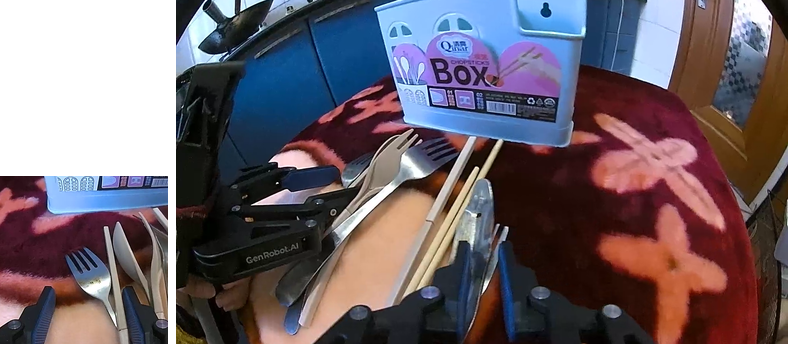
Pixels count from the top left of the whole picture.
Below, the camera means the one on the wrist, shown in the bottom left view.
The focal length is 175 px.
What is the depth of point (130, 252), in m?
0.12
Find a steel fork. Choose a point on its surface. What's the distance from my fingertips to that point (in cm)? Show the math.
Where the fingertips would meet: at (89, 291), depth ≈ 13.1 cm
Steel fork: at (90, 275), depth ≈ 12.3 cm
Forward = object depth − fingertip depth = 12.3 − 13.1 = -0.8 cm
Right of the fingertips ≈ 0.1 cm
Down from the fingertips ≈ -1.4 cm
Distance = √(forward² + right² + down²) = √((-0.8)² + 0.1² + (-1.4)²) = 1.6 cm
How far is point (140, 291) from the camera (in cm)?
11.9
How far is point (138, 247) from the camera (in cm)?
15.1
